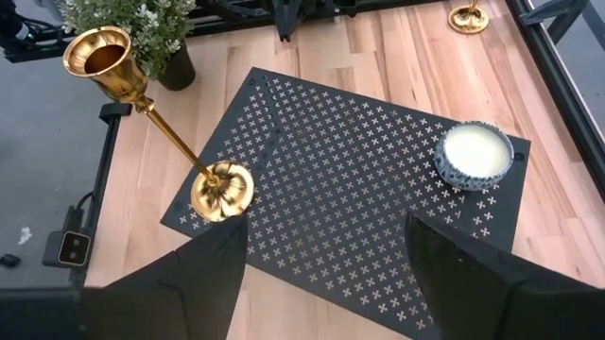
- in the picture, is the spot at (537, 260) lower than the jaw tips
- yes
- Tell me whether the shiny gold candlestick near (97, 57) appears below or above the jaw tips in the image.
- above
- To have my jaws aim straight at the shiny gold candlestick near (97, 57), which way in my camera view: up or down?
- up
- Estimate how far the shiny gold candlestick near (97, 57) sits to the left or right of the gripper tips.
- left: 4.5 inches
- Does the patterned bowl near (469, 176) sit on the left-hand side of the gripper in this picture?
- no
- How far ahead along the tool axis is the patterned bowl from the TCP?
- 5.8 inches
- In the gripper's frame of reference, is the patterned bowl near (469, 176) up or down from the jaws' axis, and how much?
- down: 1.5 inches
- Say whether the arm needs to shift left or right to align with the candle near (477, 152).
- right
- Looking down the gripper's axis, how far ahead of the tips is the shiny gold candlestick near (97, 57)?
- 2.8 inches
